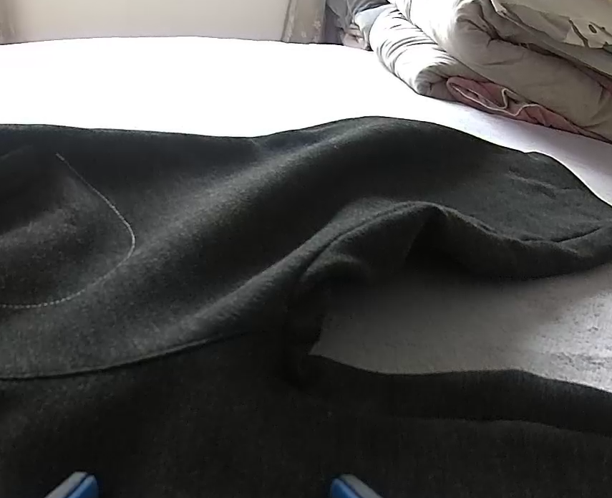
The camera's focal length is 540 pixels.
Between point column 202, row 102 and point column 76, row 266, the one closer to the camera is point column 76, row 266.
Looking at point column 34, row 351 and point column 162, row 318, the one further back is point column 162, row 318.
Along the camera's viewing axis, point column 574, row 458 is 17cm out.
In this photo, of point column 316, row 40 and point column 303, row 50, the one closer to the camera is point column 303, row 50.
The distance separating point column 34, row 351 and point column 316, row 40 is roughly 236cm.
